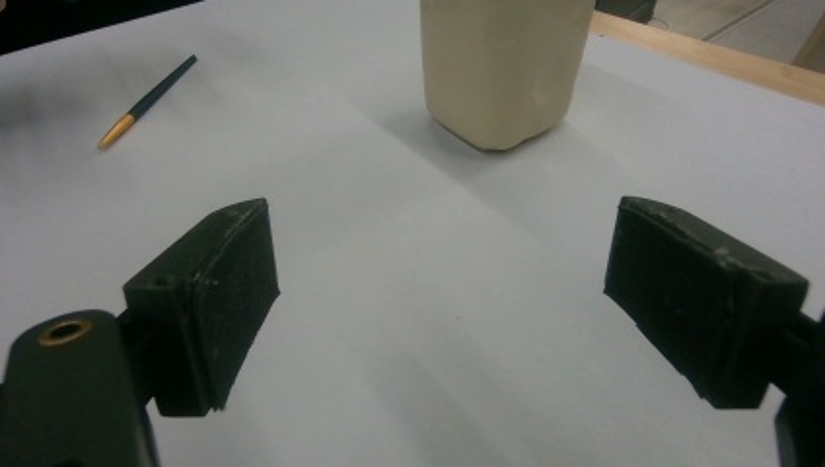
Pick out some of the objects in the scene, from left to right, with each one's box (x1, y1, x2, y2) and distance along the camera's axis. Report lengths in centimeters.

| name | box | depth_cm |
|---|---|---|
| black and gold pen | [97, 54, 197, 150] | 35.0 |
| beige container | [420, 0, 595, 150] | 23.2 |

